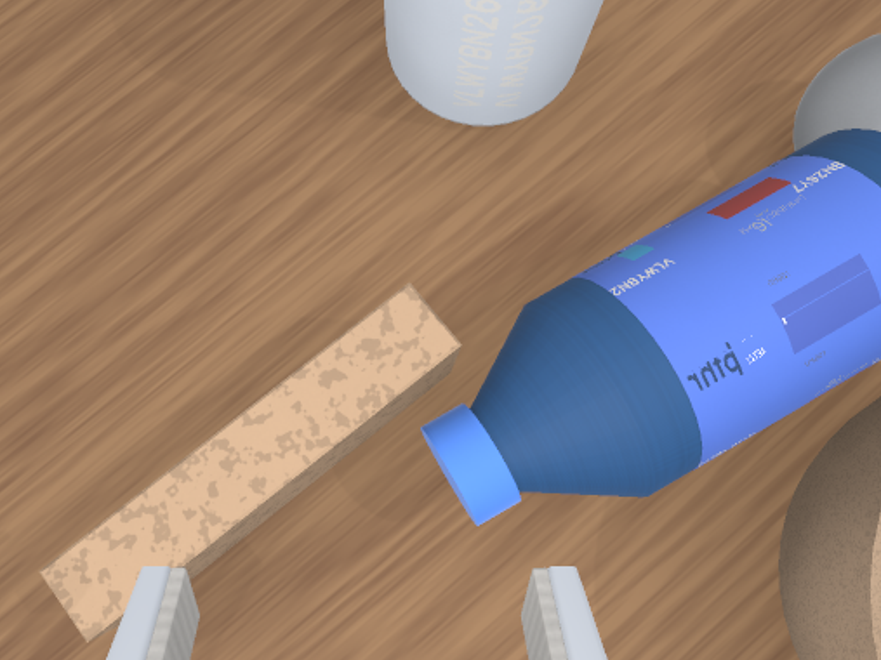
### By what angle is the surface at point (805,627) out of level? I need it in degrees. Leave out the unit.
80

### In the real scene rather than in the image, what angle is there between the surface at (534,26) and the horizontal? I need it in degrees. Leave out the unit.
90

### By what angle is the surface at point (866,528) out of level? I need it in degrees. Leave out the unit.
90

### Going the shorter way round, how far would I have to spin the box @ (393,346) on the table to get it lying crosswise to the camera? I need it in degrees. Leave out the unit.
39

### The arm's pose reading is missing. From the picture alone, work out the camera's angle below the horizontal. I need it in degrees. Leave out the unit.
77

